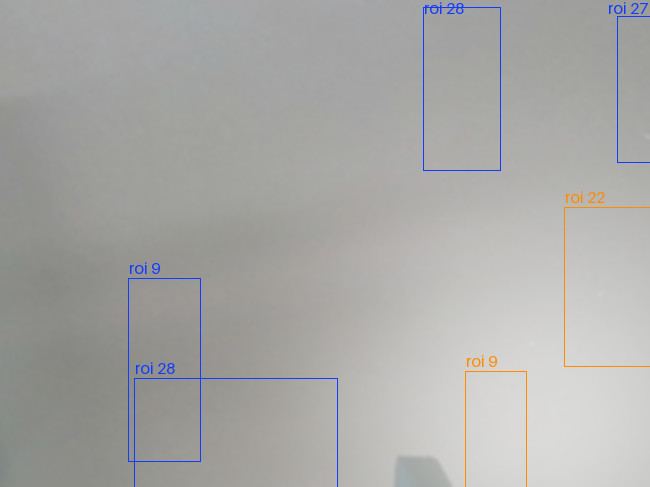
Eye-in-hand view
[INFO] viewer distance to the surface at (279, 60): 55.9 cm
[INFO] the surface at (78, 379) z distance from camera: 60.1 cm
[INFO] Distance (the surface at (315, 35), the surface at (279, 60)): 3.0 cm
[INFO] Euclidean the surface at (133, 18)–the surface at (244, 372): 26.5 cm
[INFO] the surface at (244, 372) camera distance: 61.1 cm
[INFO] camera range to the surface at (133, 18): 54.3 cm
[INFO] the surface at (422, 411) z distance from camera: 62.9 cm
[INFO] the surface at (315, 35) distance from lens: 55.8 cm
